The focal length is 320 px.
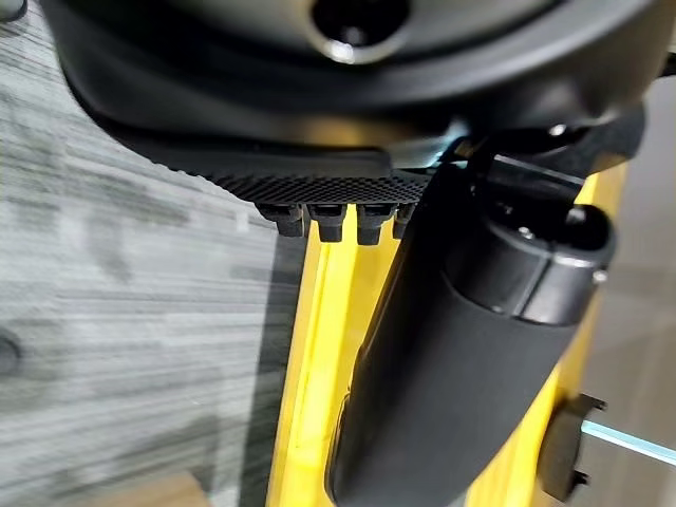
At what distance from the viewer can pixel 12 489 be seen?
504mm

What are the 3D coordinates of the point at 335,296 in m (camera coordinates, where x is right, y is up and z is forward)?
(-0.036, -0.055, 0.654)

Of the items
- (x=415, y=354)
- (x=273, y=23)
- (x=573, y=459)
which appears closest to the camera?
(x=273, y=23)

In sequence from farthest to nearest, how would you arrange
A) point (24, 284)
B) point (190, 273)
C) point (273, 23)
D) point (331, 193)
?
point (190, 273) → point (24, 284) → point (331, 193) → point (273, 23)

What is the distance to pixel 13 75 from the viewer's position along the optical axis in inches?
17.66

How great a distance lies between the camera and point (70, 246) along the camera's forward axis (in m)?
0.521

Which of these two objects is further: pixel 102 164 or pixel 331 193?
pixel 102 164

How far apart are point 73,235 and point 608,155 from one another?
686 millimetres

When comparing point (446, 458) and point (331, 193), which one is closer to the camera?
point (446, 458)

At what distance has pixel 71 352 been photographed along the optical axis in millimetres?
540

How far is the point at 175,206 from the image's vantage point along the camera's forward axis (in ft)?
2.014

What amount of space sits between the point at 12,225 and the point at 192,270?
0.879ft

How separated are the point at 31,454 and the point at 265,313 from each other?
1.513ft

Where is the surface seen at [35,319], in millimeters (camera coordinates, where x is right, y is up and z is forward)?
(-502, -78, 502)

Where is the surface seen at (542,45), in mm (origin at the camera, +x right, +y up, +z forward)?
(24, 29, 41)

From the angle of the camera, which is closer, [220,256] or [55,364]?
[55,364]

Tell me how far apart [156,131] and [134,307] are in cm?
66.1

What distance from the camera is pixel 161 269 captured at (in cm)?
61.5

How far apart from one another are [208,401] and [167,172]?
1.633 ft

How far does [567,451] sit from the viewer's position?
0.415 meters

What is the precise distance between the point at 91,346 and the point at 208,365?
0.721 ft

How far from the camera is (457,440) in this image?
6.8 centimetres

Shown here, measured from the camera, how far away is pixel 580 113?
0.157ft
